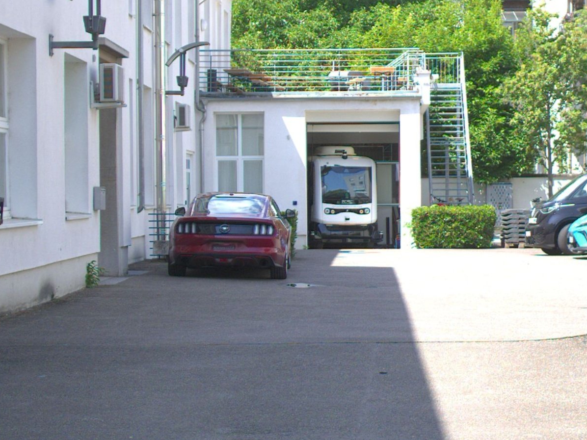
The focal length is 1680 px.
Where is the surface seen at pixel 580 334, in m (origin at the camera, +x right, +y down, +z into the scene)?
(2.71, 1.07, 15.82)

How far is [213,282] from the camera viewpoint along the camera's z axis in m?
25.1

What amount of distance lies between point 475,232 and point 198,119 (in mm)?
7823

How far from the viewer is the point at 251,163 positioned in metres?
43.8

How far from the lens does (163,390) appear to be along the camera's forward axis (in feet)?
40.2

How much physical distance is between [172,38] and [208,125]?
8521mm

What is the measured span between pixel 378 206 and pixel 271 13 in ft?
87.6

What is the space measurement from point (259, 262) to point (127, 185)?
2395 mm

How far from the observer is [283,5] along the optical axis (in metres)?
70.5

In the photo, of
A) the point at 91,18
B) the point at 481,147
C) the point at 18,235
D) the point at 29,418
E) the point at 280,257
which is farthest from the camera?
the point at 481,147

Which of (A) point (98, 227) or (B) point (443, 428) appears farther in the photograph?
(A) point (98, 227)

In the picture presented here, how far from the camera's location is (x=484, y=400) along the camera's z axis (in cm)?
1145

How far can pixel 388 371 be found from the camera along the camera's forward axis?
13.1m

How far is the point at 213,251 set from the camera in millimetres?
26341

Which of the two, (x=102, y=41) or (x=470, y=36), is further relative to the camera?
(x=470, y=36)

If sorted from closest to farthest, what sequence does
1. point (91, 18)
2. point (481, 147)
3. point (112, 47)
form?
point (91, 18), point (112, 47), point (481, 147)

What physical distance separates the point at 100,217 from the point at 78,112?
1.46 meters

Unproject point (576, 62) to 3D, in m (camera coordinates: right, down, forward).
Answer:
(8.27, -4.58, 48.78)

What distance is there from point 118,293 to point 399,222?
26143 mm

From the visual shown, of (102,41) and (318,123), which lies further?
(318,123)

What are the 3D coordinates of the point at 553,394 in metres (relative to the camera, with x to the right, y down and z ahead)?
(1.80, 1.20, 11.58)

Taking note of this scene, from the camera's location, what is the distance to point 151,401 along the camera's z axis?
11.7m

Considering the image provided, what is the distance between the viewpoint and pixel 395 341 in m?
15.0
